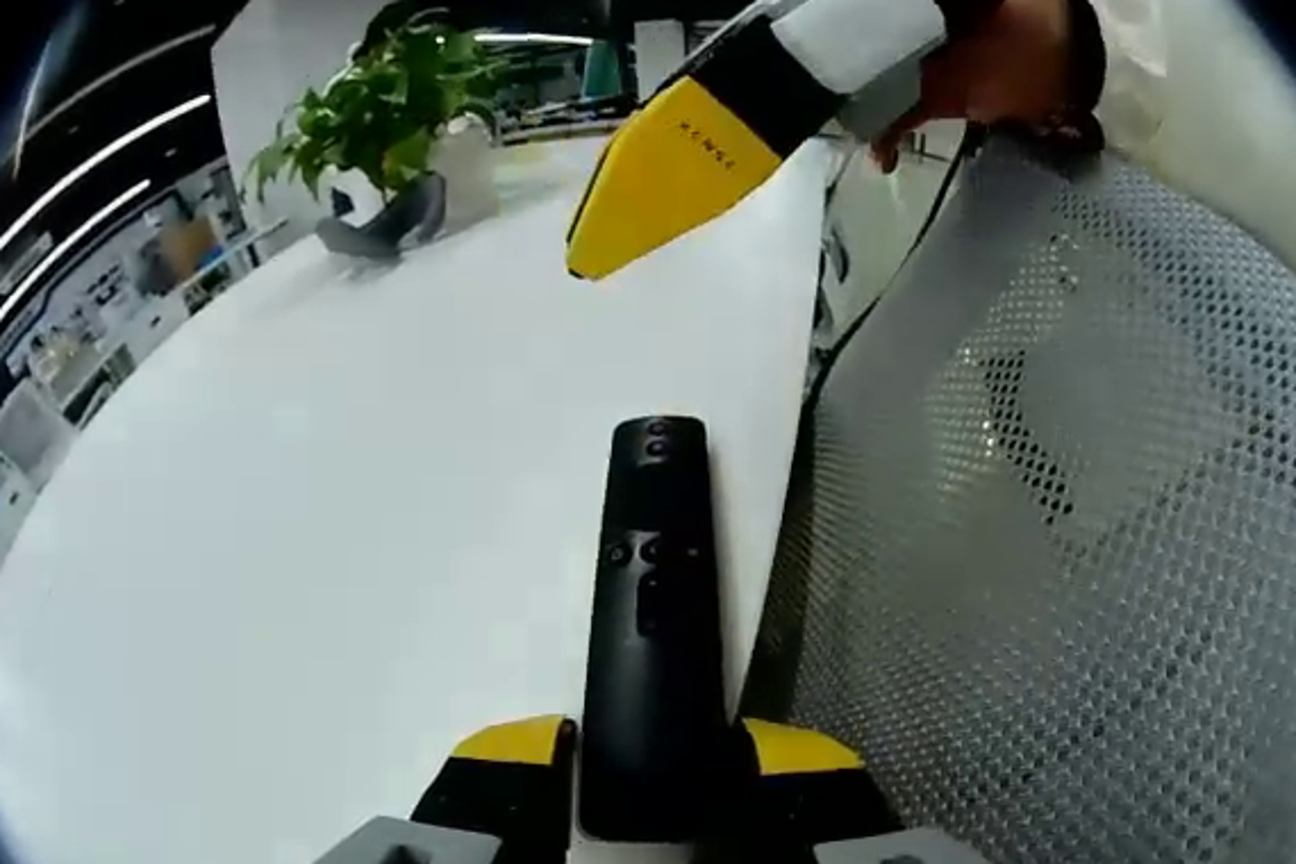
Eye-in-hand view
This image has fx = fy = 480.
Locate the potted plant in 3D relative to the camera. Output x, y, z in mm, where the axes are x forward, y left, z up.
(388, 377, 437)
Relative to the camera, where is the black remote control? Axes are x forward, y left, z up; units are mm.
(107, 2, -60)
